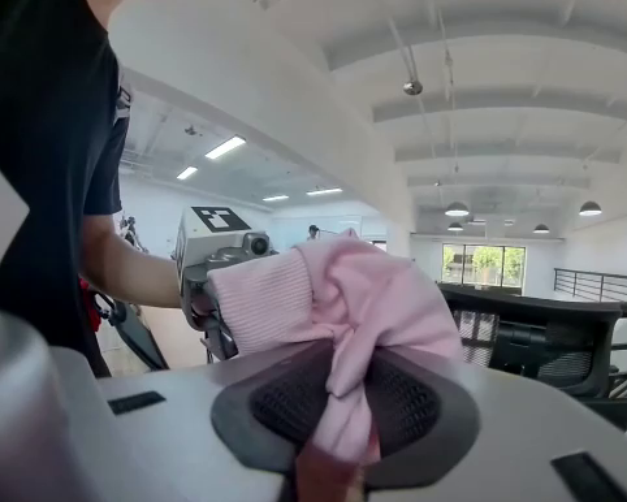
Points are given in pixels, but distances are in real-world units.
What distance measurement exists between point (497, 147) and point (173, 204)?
8486 millimetres

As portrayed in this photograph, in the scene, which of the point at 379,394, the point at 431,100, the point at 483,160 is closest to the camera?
the point at 379,394

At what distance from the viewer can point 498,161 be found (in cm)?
307.4

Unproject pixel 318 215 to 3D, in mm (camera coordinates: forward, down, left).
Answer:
(6275, -1149, -130)

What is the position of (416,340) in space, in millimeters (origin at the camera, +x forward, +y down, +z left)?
(89, 48, -53)

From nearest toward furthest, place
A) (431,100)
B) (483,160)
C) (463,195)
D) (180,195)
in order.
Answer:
(431,100), (483,160), (463,195), (180,195)

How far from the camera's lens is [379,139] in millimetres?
3598

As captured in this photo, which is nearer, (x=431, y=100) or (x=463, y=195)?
(x=431, y=100)

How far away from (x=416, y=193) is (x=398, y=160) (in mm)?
1484

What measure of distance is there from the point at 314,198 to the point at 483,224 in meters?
5.567

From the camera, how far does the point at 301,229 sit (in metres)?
6.458

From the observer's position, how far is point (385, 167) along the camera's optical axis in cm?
400.6

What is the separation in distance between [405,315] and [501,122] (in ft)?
15.321

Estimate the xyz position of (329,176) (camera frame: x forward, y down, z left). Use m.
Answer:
(2.748, -1.090, -0.215)

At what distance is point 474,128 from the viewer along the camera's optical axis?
103.84 inches

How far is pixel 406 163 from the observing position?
4.302 m

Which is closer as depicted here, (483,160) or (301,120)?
(301,120)

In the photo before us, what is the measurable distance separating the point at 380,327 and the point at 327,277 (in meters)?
0.039

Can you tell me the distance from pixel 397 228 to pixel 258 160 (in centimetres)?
428.4

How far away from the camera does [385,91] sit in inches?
97.45

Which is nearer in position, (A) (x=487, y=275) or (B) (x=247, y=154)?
(B) (x=247, y=154)

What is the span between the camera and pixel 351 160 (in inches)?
117.90

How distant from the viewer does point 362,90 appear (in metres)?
2.523
